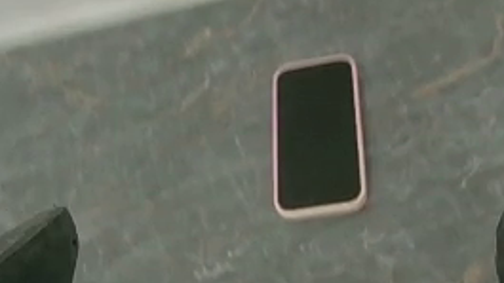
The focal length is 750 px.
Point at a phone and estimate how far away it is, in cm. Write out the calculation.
Pixel: (316, 92)
Edge pixels: (272, 140), (361, 134)
Apparent size = sqrt((361 - 272)**2 + (140 - 134)**2) = 89 px
Actual size ~ 7.8 cm
Depth = focal length * actual size / apparent size = 750 * 7.8 / 89 = 65.7 cm
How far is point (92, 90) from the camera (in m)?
0.749
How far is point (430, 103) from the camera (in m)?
0.627
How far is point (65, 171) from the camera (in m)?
0.701
